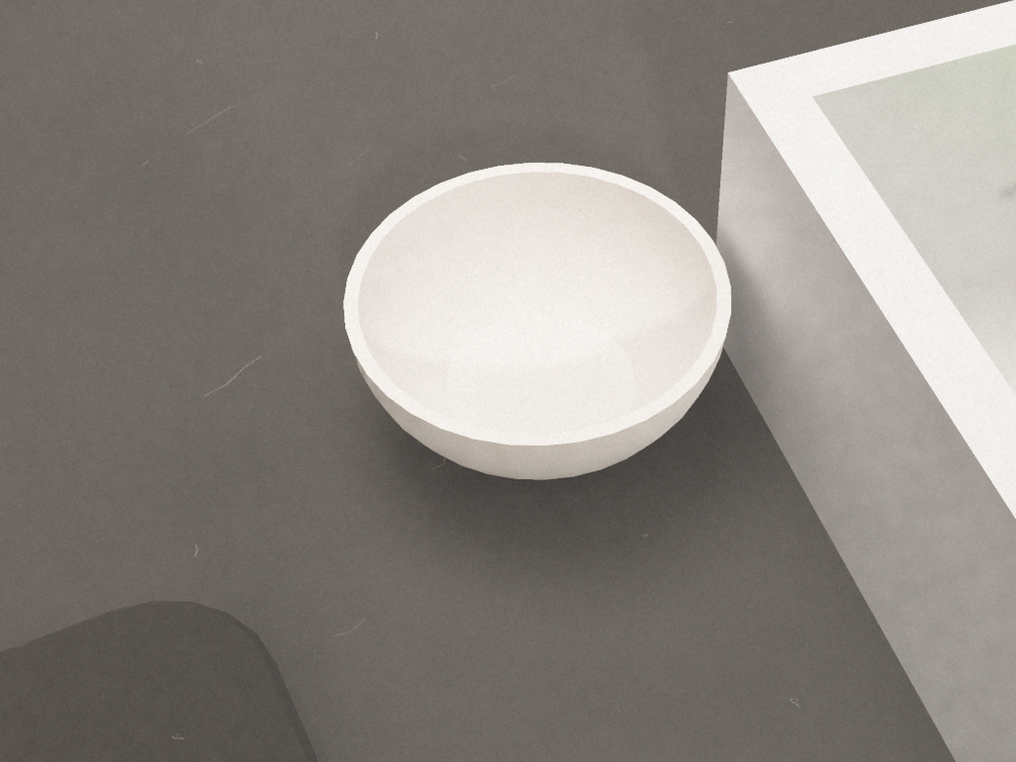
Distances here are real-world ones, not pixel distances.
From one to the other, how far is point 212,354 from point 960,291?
0.173 m

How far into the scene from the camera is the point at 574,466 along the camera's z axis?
39.0 cm

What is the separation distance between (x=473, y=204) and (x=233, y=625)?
0.113 metres

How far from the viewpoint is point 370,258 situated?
41.6 cm

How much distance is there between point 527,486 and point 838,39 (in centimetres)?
16.9

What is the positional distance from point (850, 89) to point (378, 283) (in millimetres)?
110

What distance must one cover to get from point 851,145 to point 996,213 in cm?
5.1

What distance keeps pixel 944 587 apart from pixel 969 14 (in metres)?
0.123

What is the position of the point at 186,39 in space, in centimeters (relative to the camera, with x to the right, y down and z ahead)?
(-8.7, -9.2, 51.8)

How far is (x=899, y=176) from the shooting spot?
1.340 feet

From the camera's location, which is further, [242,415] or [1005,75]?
[242,415]

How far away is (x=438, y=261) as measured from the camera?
1.430 ft

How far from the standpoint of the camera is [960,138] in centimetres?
40.6

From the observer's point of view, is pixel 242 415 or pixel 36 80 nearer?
pixel 242 415

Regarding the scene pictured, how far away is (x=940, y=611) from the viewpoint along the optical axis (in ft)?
1.167

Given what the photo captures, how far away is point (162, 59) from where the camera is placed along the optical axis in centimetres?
51.3

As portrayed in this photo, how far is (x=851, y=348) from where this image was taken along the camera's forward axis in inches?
14.29

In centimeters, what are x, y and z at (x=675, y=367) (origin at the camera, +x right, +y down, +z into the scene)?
(3.6, -0.3, 42.1)

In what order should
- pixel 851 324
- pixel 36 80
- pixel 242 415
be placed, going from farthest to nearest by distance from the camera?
pixel 36 80 > pixel 242 415 > pixel 851 324

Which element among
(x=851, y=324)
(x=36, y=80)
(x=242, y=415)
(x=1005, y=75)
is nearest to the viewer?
(x=851, y=324)

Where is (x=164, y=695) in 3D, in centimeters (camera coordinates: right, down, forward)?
(-6.6, 6.1, 37.3)

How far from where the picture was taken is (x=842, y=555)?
15.72 inches

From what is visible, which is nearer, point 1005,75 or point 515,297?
point 1005,75
